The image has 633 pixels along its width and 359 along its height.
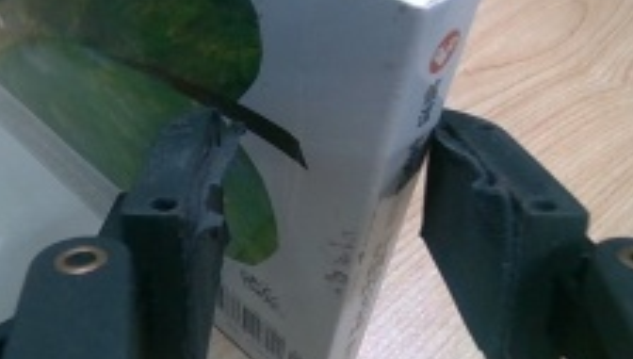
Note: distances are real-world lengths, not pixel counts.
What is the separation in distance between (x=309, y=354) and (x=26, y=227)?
0.106 m

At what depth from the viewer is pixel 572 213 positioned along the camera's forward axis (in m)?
0.074

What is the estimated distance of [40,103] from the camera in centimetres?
17.8

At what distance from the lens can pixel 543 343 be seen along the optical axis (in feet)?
0.261

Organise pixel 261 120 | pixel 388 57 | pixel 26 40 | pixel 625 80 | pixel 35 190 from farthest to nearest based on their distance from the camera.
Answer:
pixel 625 80 > pixel 35 190 > pixel 26 40 > pixel 261 120 > pixel 388 57

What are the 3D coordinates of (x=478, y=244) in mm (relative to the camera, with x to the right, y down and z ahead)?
(21, 8, 84)

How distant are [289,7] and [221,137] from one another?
2.7 centimetres

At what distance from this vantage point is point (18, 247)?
186 mm

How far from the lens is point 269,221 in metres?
0.111

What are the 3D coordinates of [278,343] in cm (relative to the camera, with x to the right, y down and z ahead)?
(-1.0, 4.0, 15.3)

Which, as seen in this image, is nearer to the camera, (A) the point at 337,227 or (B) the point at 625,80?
(A) the point at 337,227

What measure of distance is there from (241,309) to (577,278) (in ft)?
0.332

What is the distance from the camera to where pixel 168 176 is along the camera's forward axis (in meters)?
0.079

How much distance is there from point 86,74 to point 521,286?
4.38 inches

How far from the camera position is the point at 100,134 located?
0.527ft

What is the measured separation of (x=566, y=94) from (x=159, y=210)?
23.5cm

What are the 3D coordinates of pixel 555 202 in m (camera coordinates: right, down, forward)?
(0.028, 0.002, 0.076)

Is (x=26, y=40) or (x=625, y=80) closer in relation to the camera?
(x=26, y=40)

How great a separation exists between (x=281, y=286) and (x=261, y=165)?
37 millimetres

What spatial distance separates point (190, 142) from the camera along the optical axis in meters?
0.087

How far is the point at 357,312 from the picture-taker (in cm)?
12.5

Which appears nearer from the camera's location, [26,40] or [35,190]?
[26,40]

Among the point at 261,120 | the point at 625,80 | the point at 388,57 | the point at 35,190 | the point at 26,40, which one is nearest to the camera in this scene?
the point at 388,57
